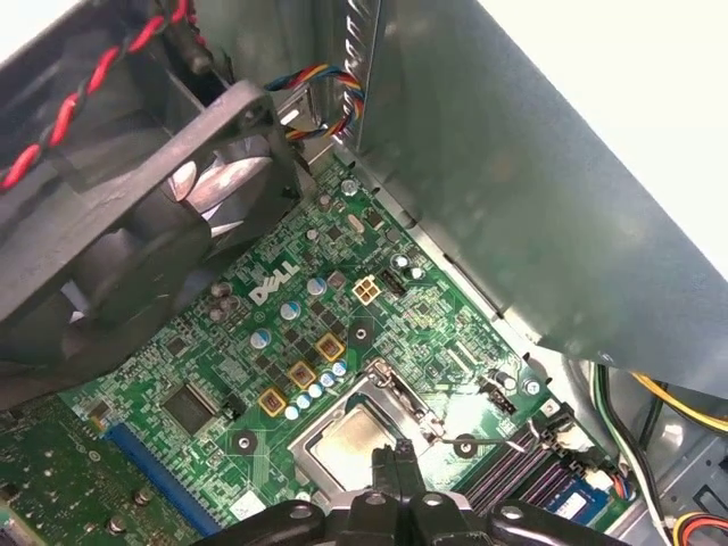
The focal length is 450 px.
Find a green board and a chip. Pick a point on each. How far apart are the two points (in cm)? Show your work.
Green board: pixel (428, 332), depth: about 22.0 cm
Chip: pixel (188, 406), depth: about 20.9 cm
Offset in the image plane: about 11.8 cm
Depth offset = 22.0 - 20.9 = 1.1 cm
Total distance = sqrt(offset in the image plane^2 + depth offset^2) = sqrt(11.8^2 + 1.1^2) = 11.9 cm
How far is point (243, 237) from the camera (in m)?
0.16
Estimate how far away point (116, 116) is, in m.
0.08
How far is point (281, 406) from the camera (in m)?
0.21
